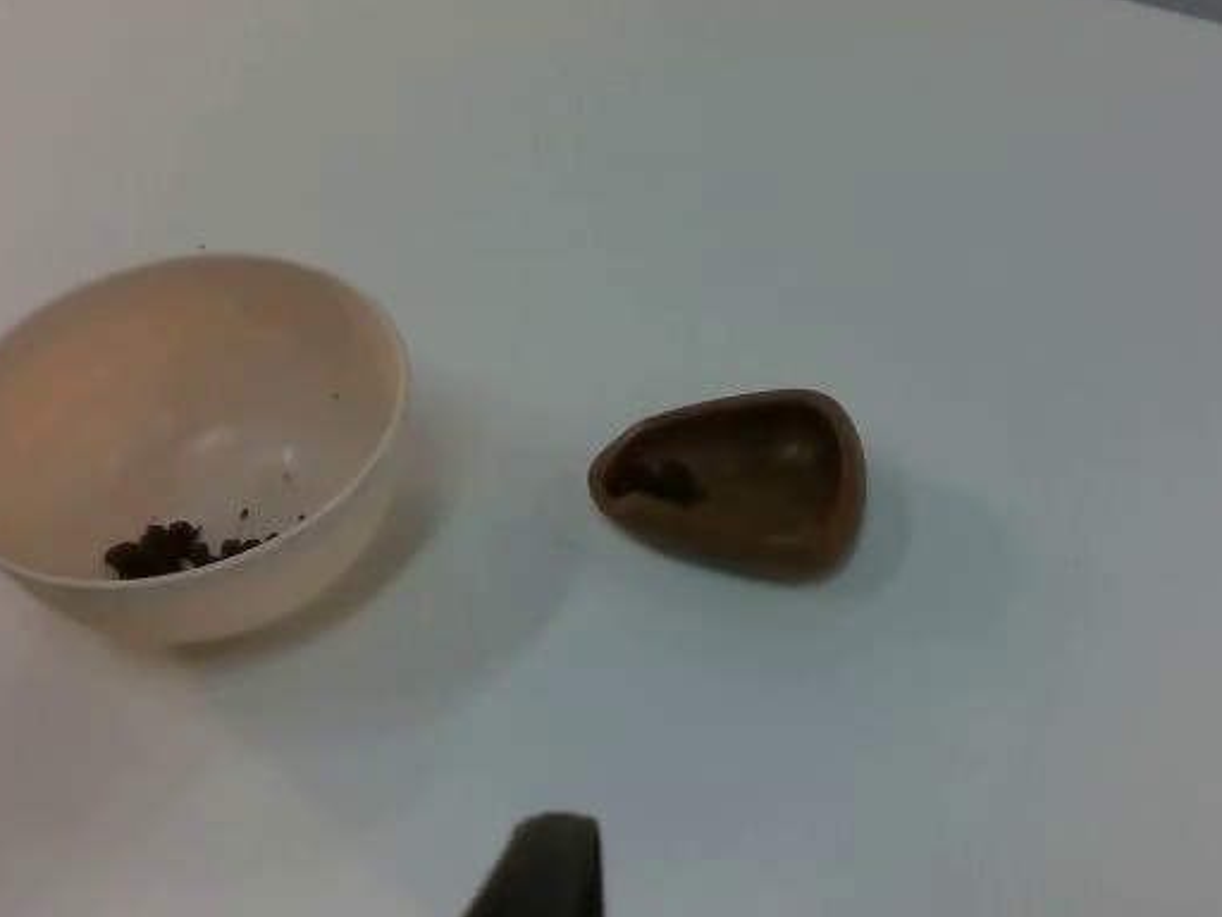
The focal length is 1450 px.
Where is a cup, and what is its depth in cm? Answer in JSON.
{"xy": [736, 481], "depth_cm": 50.7}
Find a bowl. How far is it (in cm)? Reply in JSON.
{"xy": [175, 442], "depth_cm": 52.5}
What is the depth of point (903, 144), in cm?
64.8
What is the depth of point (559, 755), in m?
0.45
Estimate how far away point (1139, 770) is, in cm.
43.4
